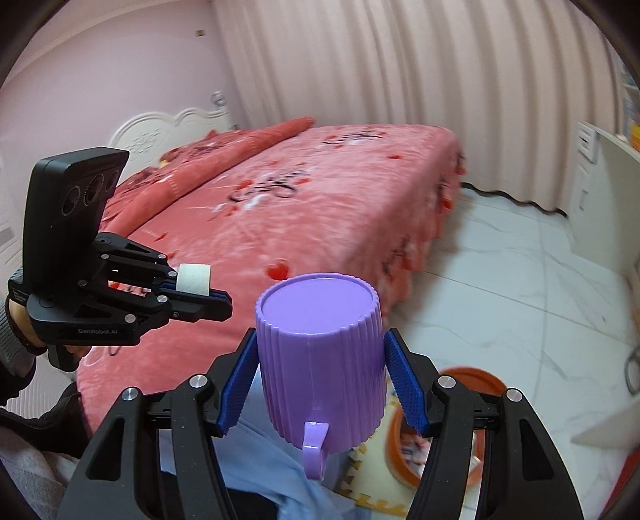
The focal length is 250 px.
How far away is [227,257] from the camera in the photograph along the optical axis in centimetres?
47.4

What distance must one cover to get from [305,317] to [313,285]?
1.12 inches

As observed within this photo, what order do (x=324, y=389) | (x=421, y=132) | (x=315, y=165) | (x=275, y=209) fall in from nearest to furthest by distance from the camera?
(x=324, y=389) → (x=275, y=209) → (x=315, y=165) → (x=421, y=132)

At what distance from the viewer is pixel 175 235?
2.201 ft

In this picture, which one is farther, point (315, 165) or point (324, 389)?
point (315, 165)

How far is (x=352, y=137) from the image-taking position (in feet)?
3.495

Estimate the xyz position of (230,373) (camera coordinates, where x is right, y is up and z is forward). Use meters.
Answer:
(-0.034, -0.039, 0.084)

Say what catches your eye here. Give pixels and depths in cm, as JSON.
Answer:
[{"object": "inverted purple cup", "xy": [320, 352], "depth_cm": 8.9}]

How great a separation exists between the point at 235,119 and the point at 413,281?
7.949 feet

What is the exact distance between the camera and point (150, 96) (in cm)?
141.0

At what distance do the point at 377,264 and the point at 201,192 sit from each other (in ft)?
2.829

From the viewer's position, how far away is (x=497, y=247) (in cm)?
101.5

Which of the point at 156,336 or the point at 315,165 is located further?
the point at 315,165

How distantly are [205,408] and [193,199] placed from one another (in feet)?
3.549

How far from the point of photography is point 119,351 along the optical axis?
32.7cm

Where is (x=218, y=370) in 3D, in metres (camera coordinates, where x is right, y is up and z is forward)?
(-0.039, -0.039, 0.085)

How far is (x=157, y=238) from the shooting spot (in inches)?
27.98

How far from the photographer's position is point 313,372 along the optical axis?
0.296ft
